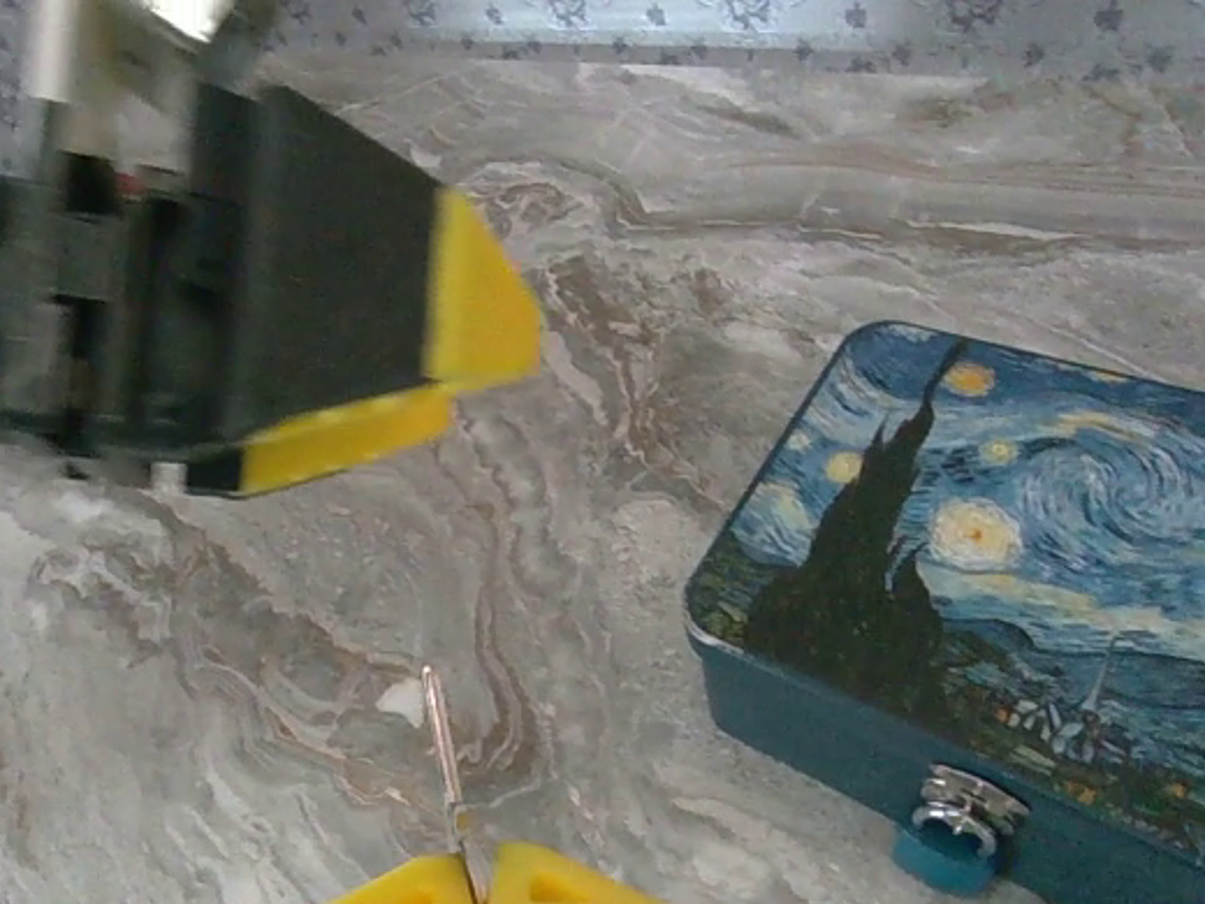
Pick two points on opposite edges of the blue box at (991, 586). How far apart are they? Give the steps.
True size: about 15.6 cm
Edge pixels: (924, 876), (1046, 357)
Size in the image = sqrt((1046 - 924)^2 + (876 - 357)^2) = 533 px
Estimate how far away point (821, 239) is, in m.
0.421
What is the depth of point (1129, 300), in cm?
35.6
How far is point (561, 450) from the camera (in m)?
0.397
